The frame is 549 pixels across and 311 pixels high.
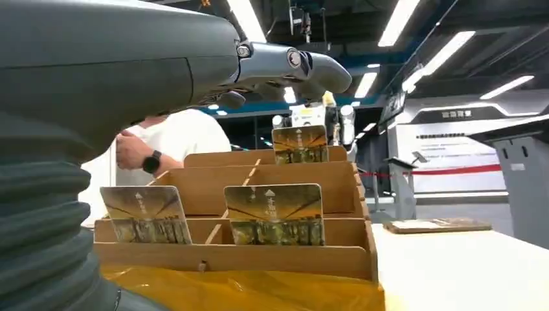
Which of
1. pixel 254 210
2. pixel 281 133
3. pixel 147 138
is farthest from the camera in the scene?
pixel 147 138

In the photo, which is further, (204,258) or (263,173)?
(263,173)

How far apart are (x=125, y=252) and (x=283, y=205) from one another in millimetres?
111

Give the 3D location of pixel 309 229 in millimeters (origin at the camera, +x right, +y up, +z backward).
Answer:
(19, -40, -157)

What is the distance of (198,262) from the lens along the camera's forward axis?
0.558 ft

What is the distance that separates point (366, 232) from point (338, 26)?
3.443 meters

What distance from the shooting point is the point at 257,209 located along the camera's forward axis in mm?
157

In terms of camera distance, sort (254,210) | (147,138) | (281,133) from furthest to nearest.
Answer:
(147,138) > (281,133) > (254,210)

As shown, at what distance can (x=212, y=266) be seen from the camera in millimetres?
169

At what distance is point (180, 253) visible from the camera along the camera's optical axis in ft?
0.564

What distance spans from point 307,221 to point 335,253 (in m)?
0.023

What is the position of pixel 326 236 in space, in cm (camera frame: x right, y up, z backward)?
(3.3, -5.1, -17.9)

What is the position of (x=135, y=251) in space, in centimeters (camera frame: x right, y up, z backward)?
(-8.9, -6.0, -17.9)

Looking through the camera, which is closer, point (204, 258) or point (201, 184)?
point (204, 258)

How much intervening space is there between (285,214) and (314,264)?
0.107 feet

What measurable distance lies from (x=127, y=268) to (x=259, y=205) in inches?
3.95

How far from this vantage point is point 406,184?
3162mm

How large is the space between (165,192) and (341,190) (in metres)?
0.171

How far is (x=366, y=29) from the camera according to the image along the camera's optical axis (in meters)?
3.152

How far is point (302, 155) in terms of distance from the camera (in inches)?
11.12

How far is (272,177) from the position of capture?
0.287 metres

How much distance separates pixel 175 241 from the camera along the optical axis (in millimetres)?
176
